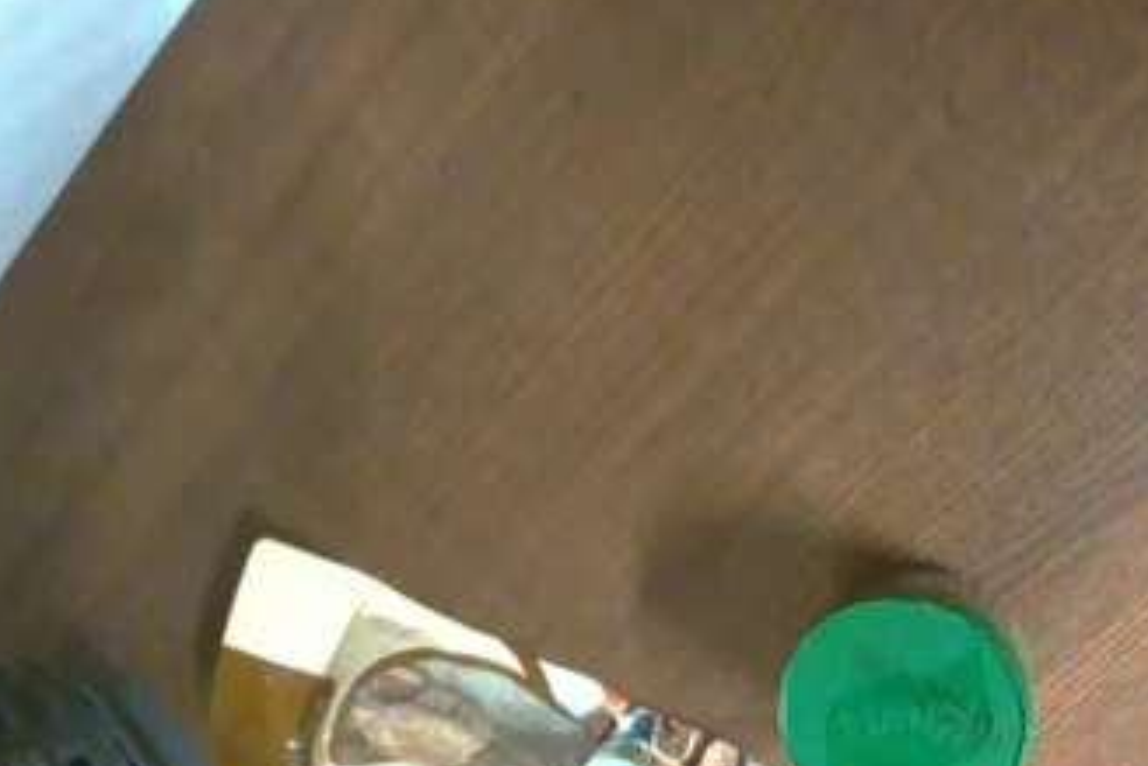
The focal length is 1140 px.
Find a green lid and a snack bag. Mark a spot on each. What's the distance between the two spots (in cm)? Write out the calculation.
Green lid: pixel (904, 704), depth ≈ 30.5 cm
Snack bag: pixel (414, 750), depth ≈ 41.6 cm
Gap in the image plane ≈ 15.3 cm
Depth gap = 41.6 - 30.5 = 11.1 cm
Straight-line distance = sqrt(gap in the image plane^2 + depth gap^2) = sqrt(15.3^2 + 11.1^2) = 18.9 cm
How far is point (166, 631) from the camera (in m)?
0.504
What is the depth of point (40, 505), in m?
0.533
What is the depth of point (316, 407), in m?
0.474
